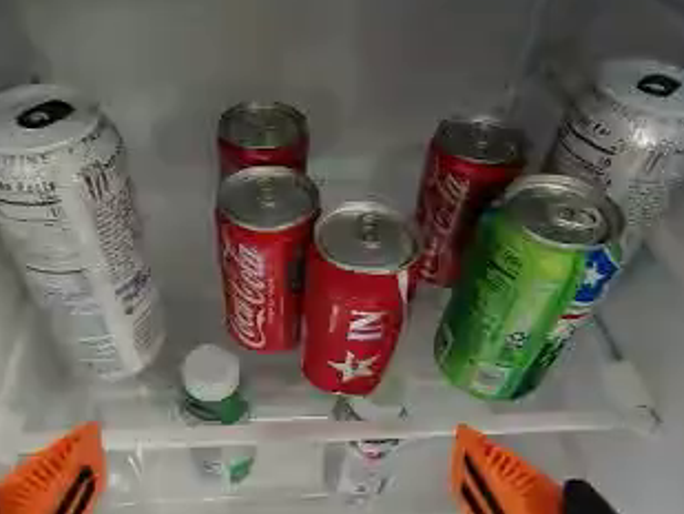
1. Is the tall whitish can @ [76, 247] less than 8.9cm wide?
Yes.
2. Horizontal direction for moving the green can @ [505, 304] to the tall whitish can @ [76, 247]? (left/right)
Left.
3. Is the green can @ [505, 304] less than 2.5cm in width?
No.
